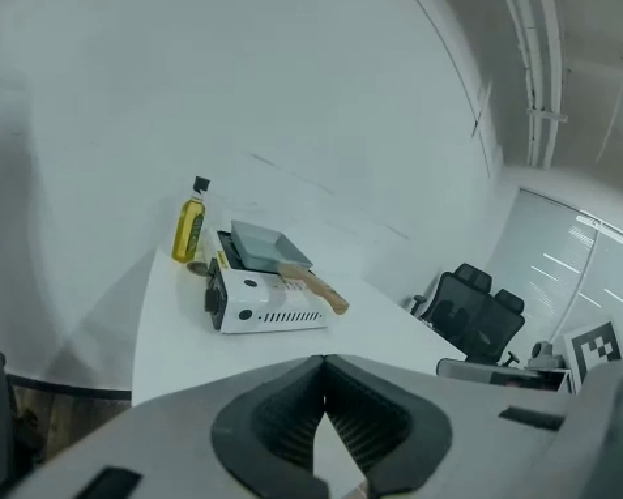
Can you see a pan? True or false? true
